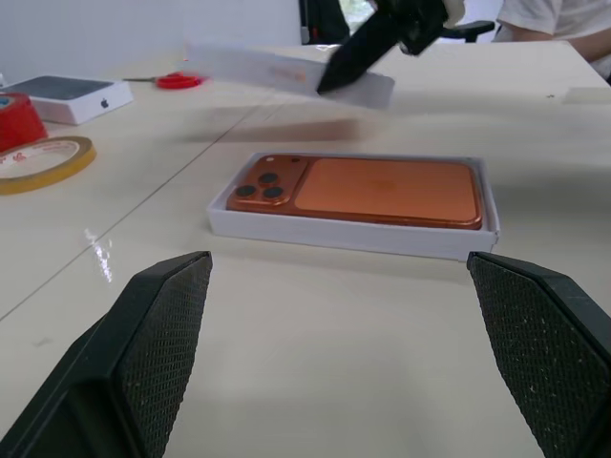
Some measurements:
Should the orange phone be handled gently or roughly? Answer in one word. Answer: Gently
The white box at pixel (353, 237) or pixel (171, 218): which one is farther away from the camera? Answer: pixel (171, 218)
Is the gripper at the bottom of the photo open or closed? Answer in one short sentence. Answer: The gripper is open.
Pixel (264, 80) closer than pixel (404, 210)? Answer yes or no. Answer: No.
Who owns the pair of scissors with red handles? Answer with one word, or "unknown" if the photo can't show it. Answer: Unknown
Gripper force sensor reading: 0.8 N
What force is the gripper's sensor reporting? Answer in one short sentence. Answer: The gripper's force sensor is reporting 0.8 N.
